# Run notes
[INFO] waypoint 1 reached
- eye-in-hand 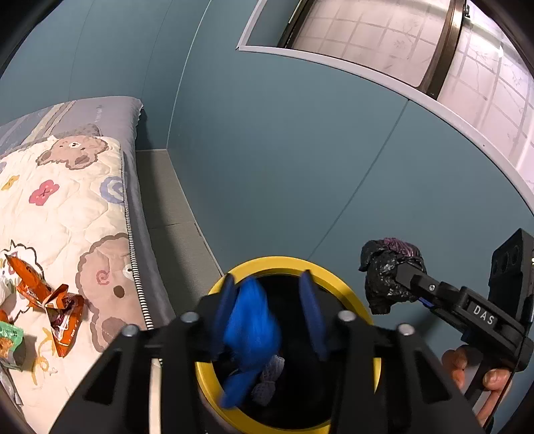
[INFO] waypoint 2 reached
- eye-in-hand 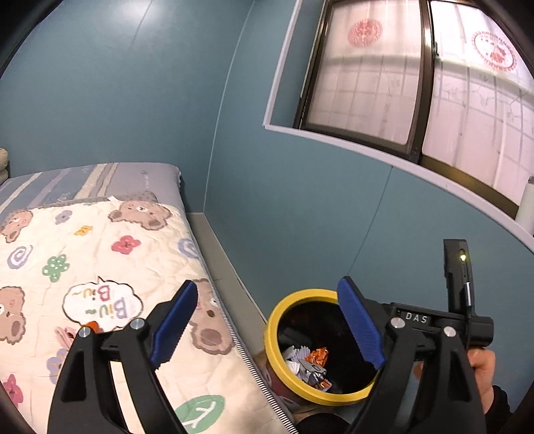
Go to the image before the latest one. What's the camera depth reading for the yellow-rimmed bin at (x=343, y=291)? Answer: around 0.313 m
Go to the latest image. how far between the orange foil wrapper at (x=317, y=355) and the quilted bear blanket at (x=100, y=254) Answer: around 0.615 m
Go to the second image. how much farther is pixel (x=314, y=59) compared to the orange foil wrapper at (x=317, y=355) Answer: around 0.335 m
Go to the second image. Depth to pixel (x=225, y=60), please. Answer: around 1.234 m
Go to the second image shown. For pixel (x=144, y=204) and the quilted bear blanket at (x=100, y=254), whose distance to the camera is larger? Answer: pixel (x=144, y=204)
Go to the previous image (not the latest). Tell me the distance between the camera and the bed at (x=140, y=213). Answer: around 0.397 m
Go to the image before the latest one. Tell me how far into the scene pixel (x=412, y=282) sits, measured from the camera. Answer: around 0.137 m
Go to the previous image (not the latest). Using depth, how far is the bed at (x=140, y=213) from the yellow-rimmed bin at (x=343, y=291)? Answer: around 0.444 m
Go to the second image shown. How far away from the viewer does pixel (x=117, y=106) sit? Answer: around 1.031 m
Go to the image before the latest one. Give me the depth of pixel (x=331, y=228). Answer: around 0.420 m
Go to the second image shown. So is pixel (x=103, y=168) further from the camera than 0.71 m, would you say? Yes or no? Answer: yes
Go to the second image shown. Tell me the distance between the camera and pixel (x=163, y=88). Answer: around 1.147 m
